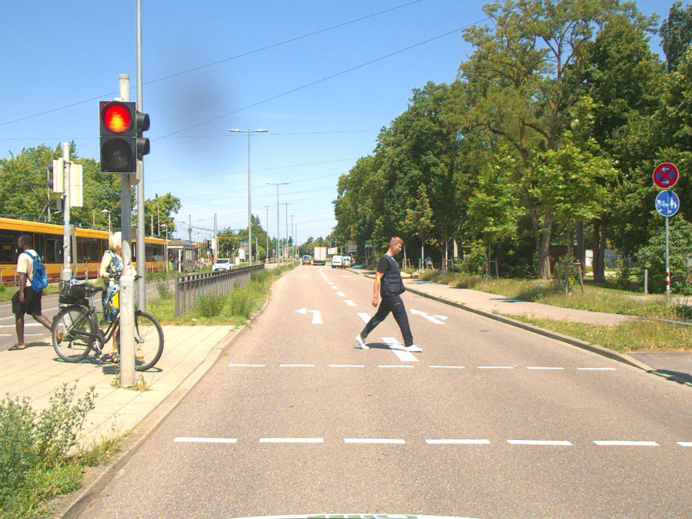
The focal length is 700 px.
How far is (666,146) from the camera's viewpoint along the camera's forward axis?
110 feet

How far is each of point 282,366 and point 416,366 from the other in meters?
1.87

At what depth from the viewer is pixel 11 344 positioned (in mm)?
12704

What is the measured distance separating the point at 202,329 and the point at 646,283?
18.4 metres

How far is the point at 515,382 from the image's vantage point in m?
8.68

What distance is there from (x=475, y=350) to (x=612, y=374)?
2.55 m

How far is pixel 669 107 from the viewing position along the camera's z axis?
100 ft

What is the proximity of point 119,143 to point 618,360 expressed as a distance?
7.79 metres

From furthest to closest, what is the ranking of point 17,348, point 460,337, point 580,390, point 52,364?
point 460,337 > point 17,348 > point 52,364 > point 580,390

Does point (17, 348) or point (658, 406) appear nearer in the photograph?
point (658, 406)

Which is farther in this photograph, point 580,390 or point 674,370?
point 674,370

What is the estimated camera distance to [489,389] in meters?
8.22

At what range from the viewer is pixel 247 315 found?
15733mm

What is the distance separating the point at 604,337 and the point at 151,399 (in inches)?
328

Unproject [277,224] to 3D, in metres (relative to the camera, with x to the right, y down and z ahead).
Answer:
(-6.97, -3.40, 71.01)

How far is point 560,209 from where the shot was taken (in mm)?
21504

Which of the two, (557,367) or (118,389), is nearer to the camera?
(118,389)

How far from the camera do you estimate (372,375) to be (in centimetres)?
912

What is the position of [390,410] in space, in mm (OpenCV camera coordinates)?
(449, 1440, 7021)

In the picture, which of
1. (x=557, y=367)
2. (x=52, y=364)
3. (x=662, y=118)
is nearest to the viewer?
(x=52, y=364)

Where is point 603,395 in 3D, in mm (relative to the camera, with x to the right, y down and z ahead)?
(2886, 1455, 7926)

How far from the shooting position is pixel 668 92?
31163 millimetres

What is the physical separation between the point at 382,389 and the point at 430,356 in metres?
2.77
